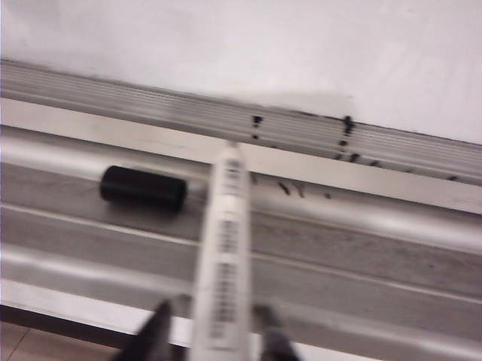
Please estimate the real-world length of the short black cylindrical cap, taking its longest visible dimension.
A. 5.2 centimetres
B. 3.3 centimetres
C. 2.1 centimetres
B

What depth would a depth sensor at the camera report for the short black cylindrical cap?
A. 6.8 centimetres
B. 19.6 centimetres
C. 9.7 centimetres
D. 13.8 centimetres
D

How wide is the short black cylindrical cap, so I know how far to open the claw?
1.3 centimetres.

